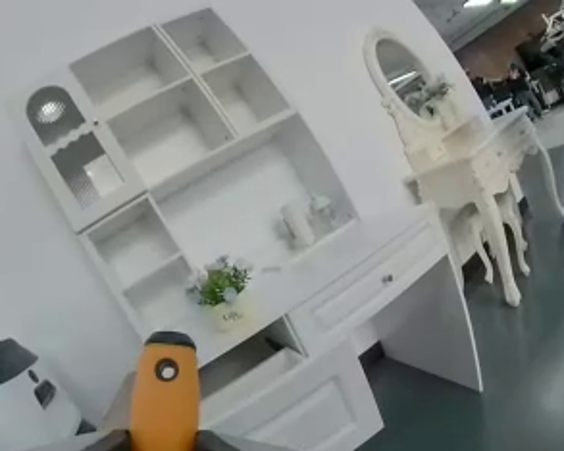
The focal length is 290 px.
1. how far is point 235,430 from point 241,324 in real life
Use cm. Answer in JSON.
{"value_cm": 33.2}
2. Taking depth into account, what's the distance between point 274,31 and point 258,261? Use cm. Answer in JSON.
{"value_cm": 127.3}
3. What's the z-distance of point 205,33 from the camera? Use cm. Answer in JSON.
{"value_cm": 133.6}
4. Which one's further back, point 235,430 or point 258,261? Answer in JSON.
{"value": "point 258,261"}
